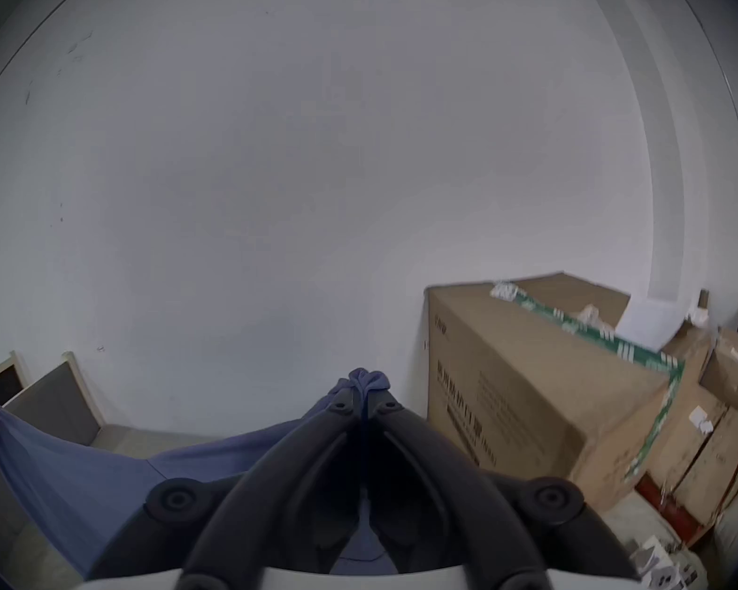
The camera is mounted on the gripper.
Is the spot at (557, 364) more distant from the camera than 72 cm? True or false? false
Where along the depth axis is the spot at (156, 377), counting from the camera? 74.8 cm
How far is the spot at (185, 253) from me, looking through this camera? 66.0 cm
